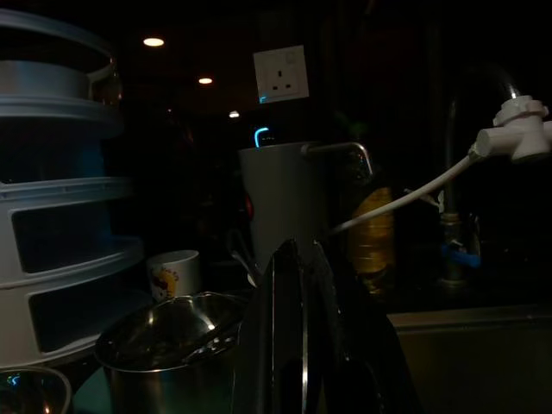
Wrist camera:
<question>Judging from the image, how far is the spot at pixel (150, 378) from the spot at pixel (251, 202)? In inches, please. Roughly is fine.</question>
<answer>12 in</answer>
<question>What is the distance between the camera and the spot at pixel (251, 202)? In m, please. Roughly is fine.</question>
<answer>Depth: 0.53 m.</answer>
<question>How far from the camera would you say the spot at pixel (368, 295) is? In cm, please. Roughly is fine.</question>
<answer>The camera is 8 cm from the spot at pixel (368, 295).</answer>
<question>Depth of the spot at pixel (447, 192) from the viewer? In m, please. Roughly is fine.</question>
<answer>Maybe 0.53 m.</answer>
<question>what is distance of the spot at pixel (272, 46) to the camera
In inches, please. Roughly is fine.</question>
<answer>Looks like 25 in.</answer>
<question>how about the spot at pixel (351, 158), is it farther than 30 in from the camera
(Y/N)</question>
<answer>N</answer>
